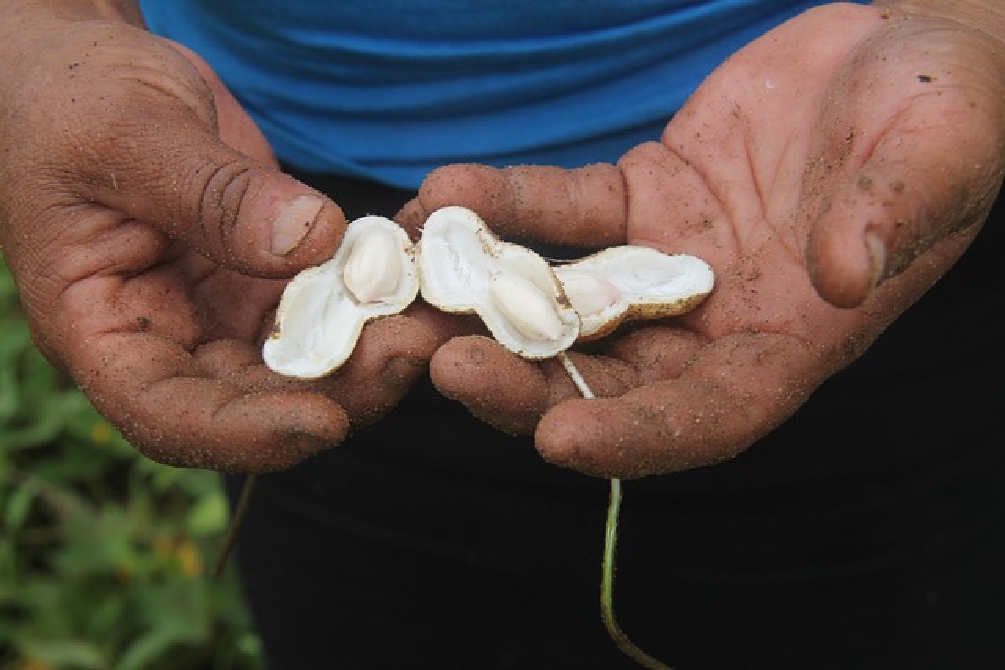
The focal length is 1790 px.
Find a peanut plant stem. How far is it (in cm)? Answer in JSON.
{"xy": [234, 524], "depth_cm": 43.5}
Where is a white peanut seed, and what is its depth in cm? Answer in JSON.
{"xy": [372, 267], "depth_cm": 38.5}
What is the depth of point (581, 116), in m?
0.393
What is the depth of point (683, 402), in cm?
34.3
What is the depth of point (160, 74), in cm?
38.1
